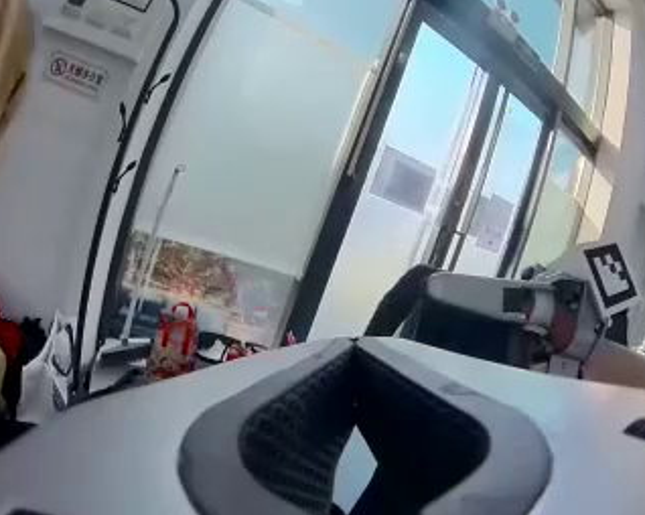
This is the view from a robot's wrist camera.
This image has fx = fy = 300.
From the viewpoint of this shot, is the surface at [508, 112] under 300 cm away? Format: JSON
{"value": true}
Tell me which of the surface at [228, 337] and the surface at [556, 175] sits nearer to the lens. Format: JSON
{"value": "surface at [228, 337]"}
Estimate the camera's range to the surface at [589, 25]. I need it in centimetres. A rough figure will do. Format: JSON
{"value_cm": 211}
Is the surface at [199, 252] more remote from the camera than the surface at [605, 199]? Format: JSON
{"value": false}
